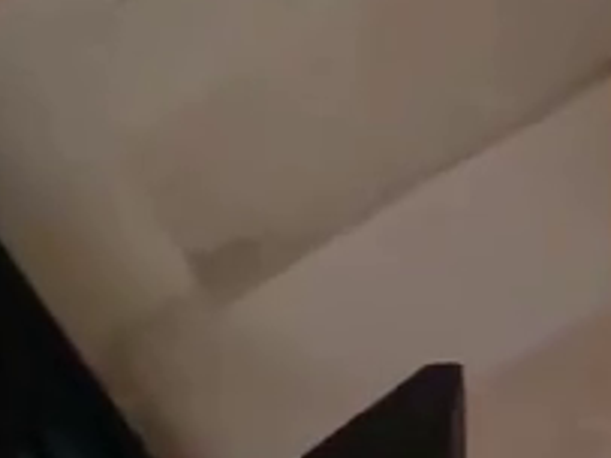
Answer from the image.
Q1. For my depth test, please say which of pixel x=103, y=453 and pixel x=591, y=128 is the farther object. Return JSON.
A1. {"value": "pixel x=103, y=453"}

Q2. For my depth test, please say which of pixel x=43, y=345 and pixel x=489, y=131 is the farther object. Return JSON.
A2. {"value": "pixel x=43, y=345"}

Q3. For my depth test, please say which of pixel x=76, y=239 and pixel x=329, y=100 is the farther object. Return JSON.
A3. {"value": "pixel x=76, y=239"}

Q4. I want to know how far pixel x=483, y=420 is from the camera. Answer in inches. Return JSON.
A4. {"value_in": 9.3}

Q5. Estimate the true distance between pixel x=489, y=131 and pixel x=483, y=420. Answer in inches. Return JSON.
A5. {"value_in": 2.8}

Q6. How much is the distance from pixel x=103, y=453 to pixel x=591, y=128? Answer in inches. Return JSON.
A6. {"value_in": 5.8}

